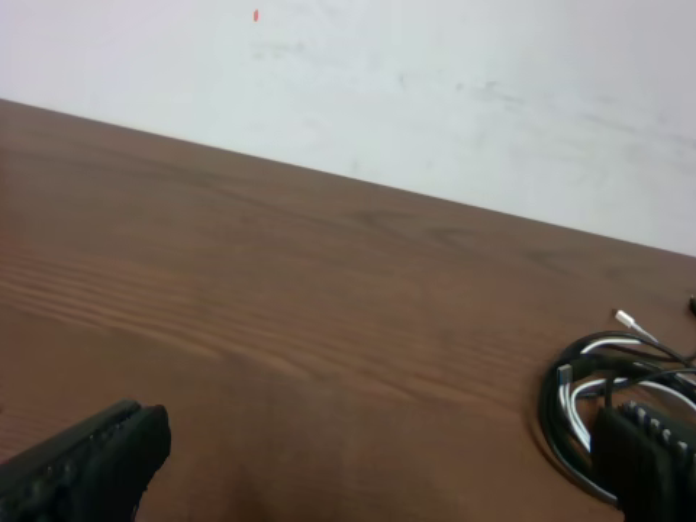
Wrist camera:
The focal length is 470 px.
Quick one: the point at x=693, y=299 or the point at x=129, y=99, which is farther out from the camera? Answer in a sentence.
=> Between the point at x=129, y=99 and the point at x=693, y=299, the object deeper in the scene is the point at x=129, y=99.
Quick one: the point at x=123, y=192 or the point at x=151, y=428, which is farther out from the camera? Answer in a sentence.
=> Between the point at x=151, y=428 and the point at x=123, y=192, the object deeper in the scene is the point at x=123, y=192.
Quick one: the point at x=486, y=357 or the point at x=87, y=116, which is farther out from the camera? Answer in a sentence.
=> Between the point at x=87, y=116 and the point at x=486, y=357, the object deeper in the scene is the point at x=87, y=116.
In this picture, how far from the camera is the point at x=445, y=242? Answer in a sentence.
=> Seen from the camera, the point at x=445, y=242 lies at a depth of 503 millimetres.
